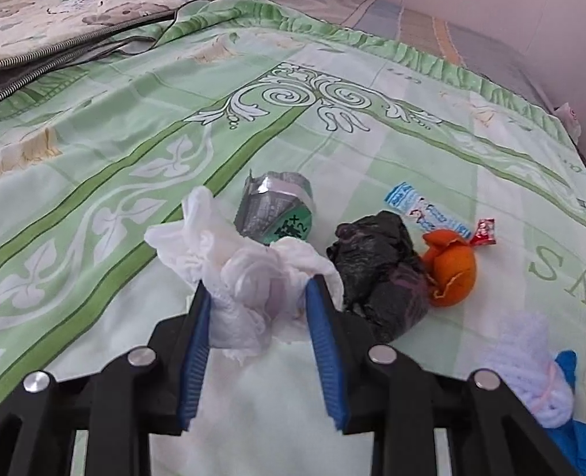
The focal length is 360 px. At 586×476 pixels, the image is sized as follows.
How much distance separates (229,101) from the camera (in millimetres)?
402

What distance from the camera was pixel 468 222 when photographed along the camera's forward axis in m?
0.32

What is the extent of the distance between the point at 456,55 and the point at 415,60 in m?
0.29

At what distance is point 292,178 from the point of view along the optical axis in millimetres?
261

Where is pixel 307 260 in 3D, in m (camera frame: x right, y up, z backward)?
(0.006, -0.009, -0.138)

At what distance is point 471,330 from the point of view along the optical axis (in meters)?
0.24

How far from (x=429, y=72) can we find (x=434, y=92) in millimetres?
118

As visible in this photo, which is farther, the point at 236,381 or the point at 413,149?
the point at 413,149

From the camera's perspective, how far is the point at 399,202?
1.005 feet

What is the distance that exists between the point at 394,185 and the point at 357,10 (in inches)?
37.35

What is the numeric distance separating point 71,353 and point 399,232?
0.703 feet

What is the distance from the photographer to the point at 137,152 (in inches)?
12.01

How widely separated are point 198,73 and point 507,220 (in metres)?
0.44

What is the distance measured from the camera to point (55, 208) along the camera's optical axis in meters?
0.24

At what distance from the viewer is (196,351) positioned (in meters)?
0.09

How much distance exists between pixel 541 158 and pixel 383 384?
0.55m

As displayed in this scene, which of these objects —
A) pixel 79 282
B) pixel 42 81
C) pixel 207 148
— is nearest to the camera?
pixel 79 282

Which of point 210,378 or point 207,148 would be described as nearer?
point 210,378

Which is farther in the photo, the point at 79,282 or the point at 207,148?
the point at 207,148

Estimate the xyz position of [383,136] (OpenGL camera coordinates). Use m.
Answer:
(0.109, 0.118, -0.401)

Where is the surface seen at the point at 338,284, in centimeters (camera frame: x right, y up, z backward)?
(1.8, -1.8, -13.8)

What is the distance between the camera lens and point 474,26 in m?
1.18

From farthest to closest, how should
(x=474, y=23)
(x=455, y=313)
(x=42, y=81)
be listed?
(x=474, y=23)
(x=42, y=81)
(x=455, y=313)
